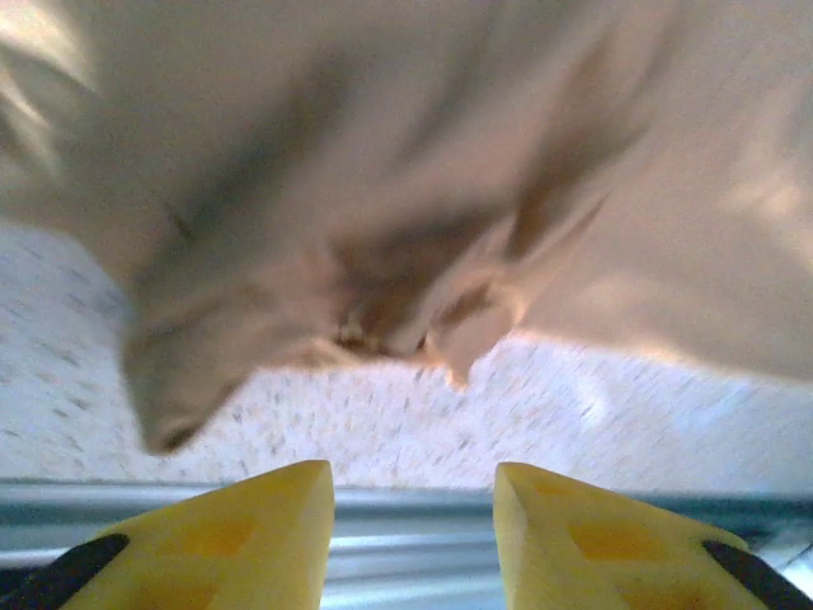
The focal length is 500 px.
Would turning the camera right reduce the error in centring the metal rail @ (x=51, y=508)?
no
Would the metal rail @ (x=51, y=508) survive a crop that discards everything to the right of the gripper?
yes
